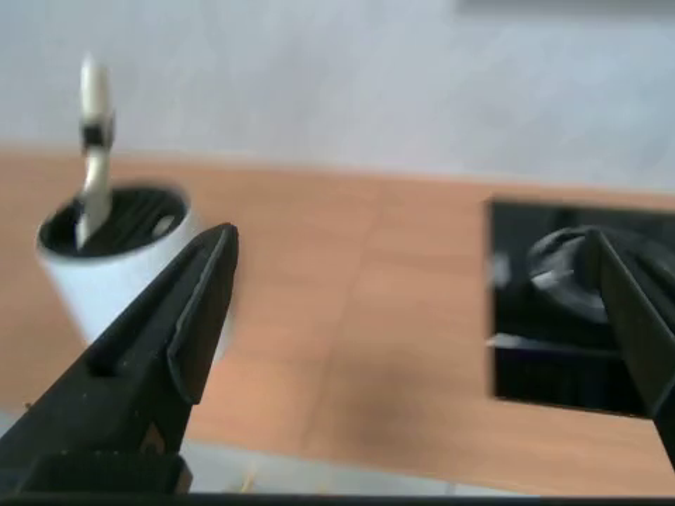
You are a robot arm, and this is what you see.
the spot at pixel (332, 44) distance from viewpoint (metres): 0.782
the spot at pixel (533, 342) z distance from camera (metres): 0.572
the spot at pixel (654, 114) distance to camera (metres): 0.715
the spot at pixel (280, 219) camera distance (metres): 0.846
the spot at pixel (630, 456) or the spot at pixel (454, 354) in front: spot at pixel (630, 456)
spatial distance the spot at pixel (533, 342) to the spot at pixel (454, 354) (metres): 0.106
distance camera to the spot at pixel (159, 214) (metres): 0.509
